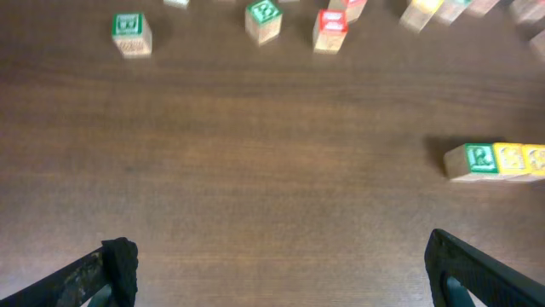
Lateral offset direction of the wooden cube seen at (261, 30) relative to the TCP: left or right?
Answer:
Left.
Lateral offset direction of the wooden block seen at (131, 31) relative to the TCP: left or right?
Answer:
Left.
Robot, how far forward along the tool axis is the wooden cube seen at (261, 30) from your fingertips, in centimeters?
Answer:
Approx. 26.2cm.
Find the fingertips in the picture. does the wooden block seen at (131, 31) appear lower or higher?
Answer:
Higher.
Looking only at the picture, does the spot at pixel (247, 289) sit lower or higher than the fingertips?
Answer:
Lower.
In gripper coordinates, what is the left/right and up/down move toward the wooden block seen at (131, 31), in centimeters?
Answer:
Left: 14.5cm, up: 6.1cm.
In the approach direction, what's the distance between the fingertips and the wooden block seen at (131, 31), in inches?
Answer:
Approx. 9.3in.
